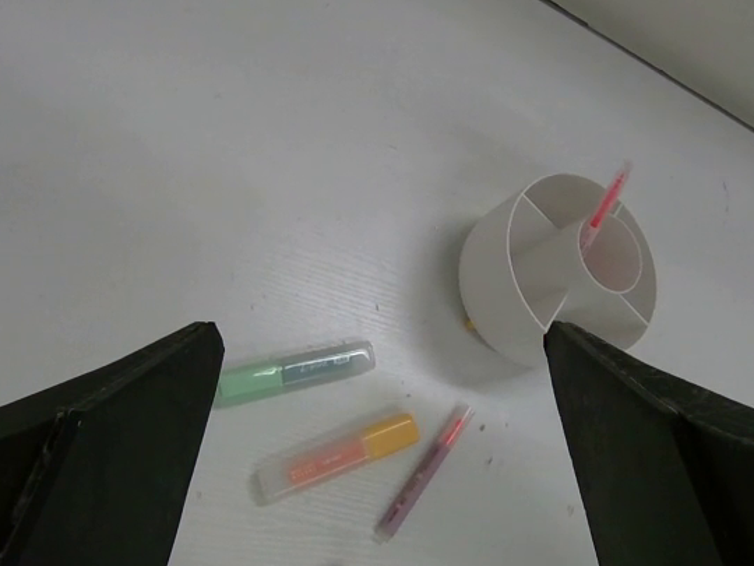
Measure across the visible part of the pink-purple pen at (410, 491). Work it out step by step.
Actual size ≈ 12.1 cm
Opposite edges: (378, 541), (467, 407)
Size in the image = √((467 − 378)² + (541 − 407)²) = 161 px
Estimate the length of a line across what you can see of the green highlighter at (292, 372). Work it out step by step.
Actual size ≈ 2.3 cm
Opposite edges: (288, 355), (296, 388)
Size in the image = √((296 − 288)² + (388 − 355)²) = 34 px
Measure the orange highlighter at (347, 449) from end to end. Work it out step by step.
Actual size ≈ 11.7 cm
Opposite edges: (258, 486), (414, 423)
Size in the image = √((414 − 258)² + (486 − 423)²) = 168 px
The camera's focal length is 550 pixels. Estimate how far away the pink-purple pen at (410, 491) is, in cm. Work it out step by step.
Depth = focal length × actual size ÷ size in the image = 550 × 12.1 ÷ 161 = 41.3 cm
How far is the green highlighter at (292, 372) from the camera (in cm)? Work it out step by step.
Depth = focal length × actual size ÷ size in the image = 550 × 2.3 ÷ 34 = 37.2 cm
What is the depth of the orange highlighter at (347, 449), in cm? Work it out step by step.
Depth = focal length × actual size ÷ size in the image = 550 × 11.7 ÷ 168 = 38.3 cm
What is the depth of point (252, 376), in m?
0.365
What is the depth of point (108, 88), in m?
0.391
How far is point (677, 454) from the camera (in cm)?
8.1
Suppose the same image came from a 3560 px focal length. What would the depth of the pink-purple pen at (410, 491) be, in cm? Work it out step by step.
Depth = focal length × actual size ÷ size in the image = 3560 × 12.1 ÷ 161 = 267.6 cm
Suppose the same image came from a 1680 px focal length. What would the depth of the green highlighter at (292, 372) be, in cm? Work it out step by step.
Depth = focal length × actual size ÷ size in the image = 1680 × 2.3 ÷ 34 = 113.6 cm
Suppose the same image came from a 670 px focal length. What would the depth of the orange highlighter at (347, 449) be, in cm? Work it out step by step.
Depth = focal length × actual size ÷ size in the image = 670 × 11.7 ÷ 168 = 46.7 cm
